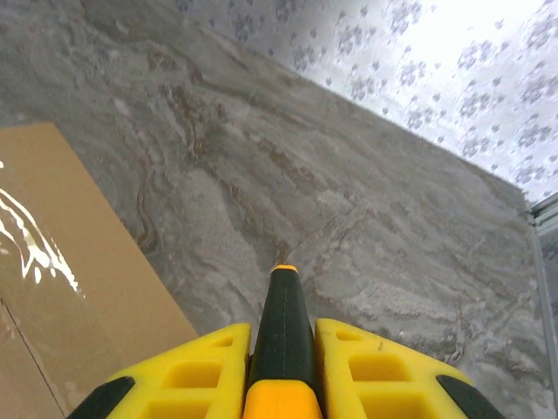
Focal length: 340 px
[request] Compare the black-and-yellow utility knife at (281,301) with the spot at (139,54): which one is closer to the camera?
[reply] The black-and-yellow utility knife at (281,301)
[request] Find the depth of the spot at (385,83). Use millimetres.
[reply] 581mm
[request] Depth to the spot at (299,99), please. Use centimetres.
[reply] 58.3cm
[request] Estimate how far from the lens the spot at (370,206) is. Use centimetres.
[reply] 50.4cm
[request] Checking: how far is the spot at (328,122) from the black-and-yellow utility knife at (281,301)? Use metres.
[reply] 0.519m
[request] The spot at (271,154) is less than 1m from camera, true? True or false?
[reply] True
